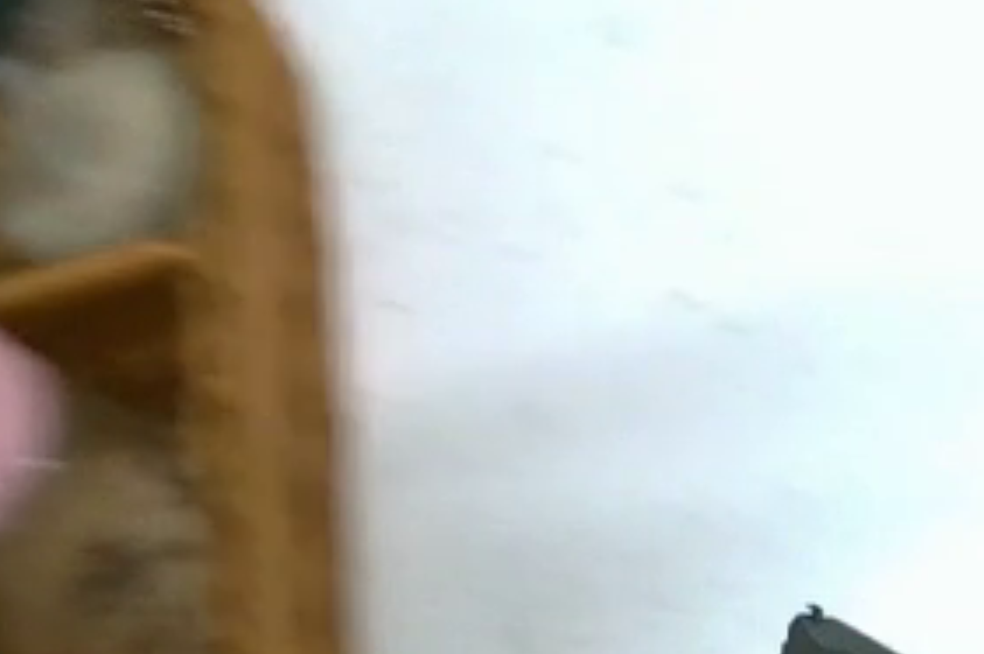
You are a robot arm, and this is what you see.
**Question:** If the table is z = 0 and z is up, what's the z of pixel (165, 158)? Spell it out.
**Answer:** Five centimetres.

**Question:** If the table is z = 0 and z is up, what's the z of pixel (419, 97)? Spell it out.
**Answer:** Zero centimetres.

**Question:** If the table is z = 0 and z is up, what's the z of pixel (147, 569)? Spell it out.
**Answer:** Three centimetres.

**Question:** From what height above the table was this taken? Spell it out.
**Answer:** Twenty-eight centimetres.

